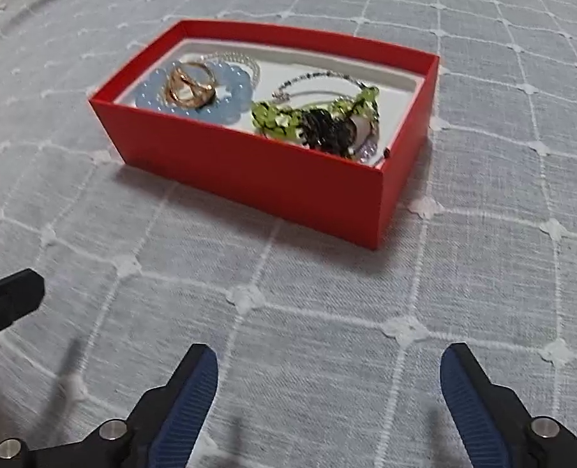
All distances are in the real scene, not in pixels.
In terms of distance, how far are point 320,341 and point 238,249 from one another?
64mm

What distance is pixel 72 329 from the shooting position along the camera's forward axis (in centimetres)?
18.1

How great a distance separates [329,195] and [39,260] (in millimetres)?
180

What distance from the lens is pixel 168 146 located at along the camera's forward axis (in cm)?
20.3

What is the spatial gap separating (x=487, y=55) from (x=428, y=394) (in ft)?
0.934

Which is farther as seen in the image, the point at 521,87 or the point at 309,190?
the point at 521,87

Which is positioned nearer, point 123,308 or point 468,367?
point 468,367

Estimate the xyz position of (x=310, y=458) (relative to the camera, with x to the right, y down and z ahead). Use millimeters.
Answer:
(7, 87, 135)

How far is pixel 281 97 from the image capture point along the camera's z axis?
202 millimetres

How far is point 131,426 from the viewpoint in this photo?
0.213ft

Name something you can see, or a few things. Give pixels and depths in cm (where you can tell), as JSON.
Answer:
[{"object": "open red cardboard box", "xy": [242, 175], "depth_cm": 19.1}, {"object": "pale blue bead bracelet", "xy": [232, 99]}, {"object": "pale grey-blue woven bedspread", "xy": [535, 73], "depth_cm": 26.5}]

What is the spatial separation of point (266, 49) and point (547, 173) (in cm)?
19.1

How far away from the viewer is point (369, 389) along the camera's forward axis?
0.149m

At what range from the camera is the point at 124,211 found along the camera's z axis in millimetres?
224

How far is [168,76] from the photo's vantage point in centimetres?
22.5

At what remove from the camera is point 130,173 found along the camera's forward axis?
0.797ft

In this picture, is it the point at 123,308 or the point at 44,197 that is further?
the point at 44,197

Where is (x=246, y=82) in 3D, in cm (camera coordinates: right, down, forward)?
(-2.5, -8.4, 20.7)
